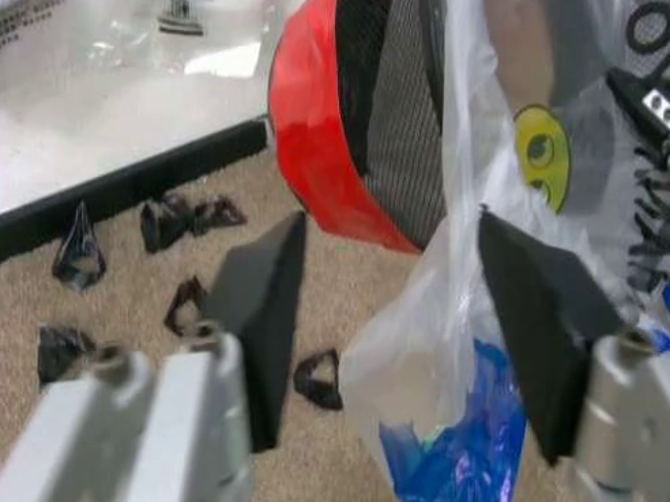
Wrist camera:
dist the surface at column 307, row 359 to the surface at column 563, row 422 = 18 in
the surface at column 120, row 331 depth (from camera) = 20 in
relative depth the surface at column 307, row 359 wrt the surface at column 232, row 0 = 5 in
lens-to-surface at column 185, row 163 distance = 23 in
